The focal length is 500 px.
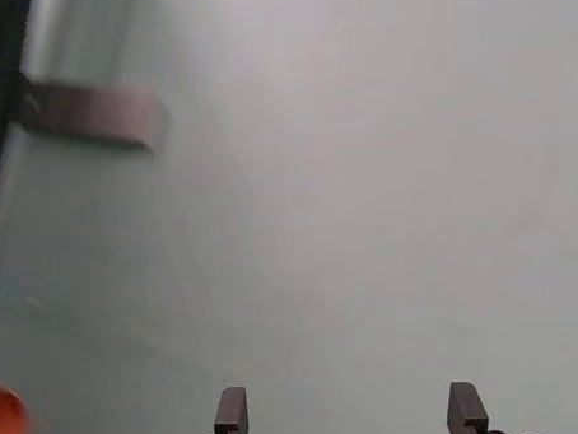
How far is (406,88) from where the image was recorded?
2.464 ft

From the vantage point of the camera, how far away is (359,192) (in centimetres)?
74.7

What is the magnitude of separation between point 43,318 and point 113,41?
0.49 metres

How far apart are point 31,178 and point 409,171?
0.65 m

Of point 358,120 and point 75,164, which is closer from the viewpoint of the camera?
point 358,120

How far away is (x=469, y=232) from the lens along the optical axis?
2.290ft

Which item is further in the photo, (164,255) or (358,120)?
(164,255)

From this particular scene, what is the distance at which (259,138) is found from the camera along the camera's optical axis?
803 mm

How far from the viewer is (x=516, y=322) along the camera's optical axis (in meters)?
0.67

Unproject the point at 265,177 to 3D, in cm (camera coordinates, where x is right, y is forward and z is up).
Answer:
(-3.6, 79.0, 6.2)

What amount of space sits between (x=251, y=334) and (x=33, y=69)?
0.60m

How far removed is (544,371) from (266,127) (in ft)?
1.75

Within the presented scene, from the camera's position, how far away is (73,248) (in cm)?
86.0

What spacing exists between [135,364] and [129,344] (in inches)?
1.33

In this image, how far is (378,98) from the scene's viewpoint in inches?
29.94

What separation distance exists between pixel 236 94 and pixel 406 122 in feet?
0.92

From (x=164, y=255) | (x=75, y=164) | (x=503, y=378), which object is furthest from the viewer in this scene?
(x=75, y=164)

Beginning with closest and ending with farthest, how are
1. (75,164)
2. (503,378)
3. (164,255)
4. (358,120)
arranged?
(503,378) → (358,120) → (164,255) → (75,164)

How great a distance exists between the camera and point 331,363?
72.1 cm

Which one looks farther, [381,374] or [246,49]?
[246,49]

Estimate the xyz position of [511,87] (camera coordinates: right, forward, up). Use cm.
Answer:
(32.3, 70.9, 18.9)

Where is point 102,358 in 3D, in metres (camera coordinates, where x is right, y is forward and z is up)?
(-0.298, 0.815, -0.226)

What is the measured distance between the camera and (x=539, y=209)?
26.66 inches
